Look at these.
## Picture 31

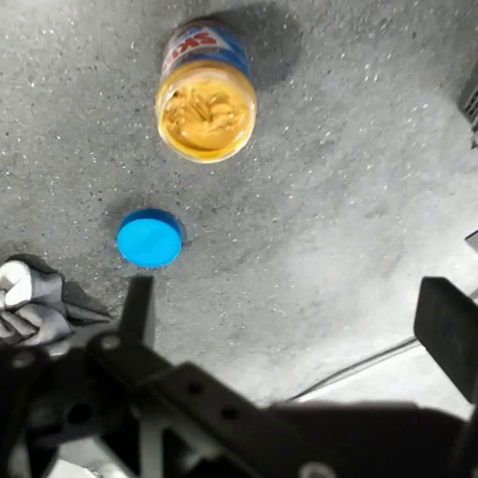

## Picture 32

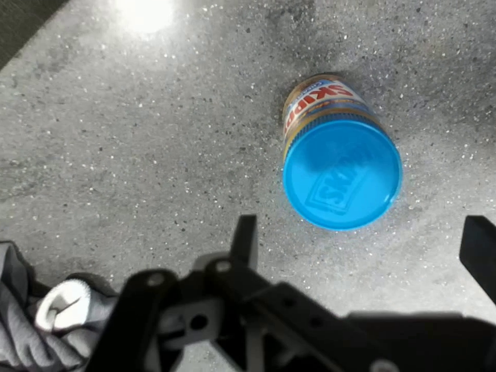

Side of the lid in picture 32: right.
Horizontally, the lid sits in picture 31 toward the left.
